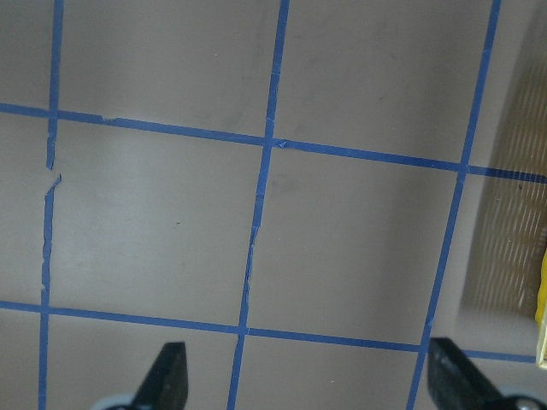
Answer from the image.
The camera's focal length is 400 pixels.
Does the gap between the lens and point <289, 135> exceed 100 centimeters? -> Nope
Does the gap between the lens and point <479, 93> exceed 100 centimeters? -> Nope
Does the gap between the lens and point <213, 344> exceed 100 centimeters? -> Nope
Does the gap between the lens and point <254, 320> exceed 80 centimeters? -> Nope
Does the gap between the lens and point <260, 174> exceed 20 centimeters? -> Yep
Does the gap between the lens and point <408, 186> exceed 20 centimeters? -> Yep
